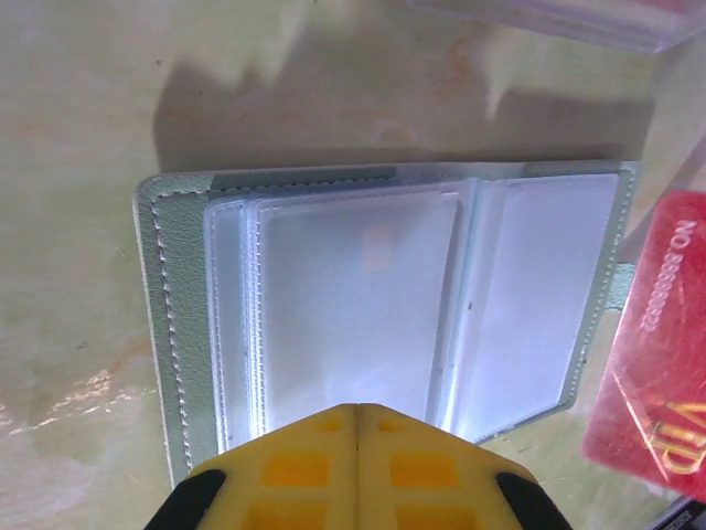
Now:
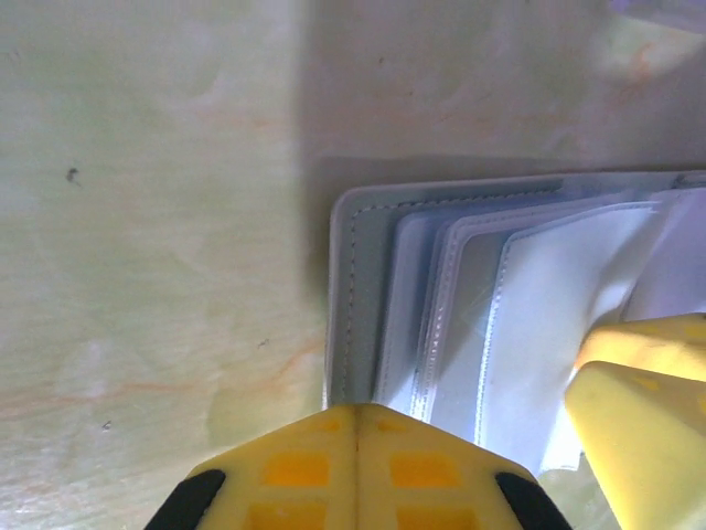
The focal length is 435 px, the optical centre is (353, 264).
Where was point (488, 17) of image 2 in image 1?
[273, 17]
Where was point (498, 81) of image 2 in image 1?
[298, 78]
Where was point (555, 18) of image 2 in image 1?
[350, 16]
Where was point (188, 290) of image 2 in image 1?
out of view
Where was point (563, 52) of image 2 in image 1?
[367, 48]
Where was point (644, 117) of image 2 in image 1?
[475, 108]
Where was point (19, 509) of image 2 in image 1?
out of view
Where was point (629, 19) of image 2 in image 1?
[434, 17]
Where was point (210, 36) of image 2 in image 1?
out of view
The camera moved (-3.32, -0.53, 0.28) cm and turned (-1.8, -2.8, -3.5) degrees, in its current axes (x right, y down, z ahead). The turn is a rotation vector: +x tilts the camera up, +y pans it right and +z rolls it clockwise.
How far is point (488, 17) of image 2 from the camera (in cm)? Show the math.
In image 1: (273, 17)
Lens distortion: small
Corrected for the turn = (273, 17) rotated by (1.8, 2.8, 3.5) degrees = (309, -3)
Disparity in x = 309 - 488 = -179 px
Pixels from centre = 309 - 353 = -44 px
Depth = (focal length * move right - pixels from centre * move ahead) / disparity = (435 * (-3.32) - (-44) * 0.28) / (-179) = (-1444.2 - (-12.32)) / (-179) = -1431.88 / (-179) = 8.0 cm
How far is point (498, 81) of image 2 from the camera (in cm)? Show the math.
In image 1: (298, 78)
Lens distortion: small
Corrected for the turn = (298, 78) rotated by (1.8, 2.8, 3.5) degrees = (331, 60)
Disparity in x = 331 - 498 = -167 px
Pixels from centre = 331 - 353 = -22 px
Depth = (focal length * move right - pixels from centre * move ahead) / disparity = (435 * (-3.32) - (-22) * 0.28) / (-167) = (-1444.2 - (-6.16)) / (-167) = -1438.04 / (-167) = 8.6 cm
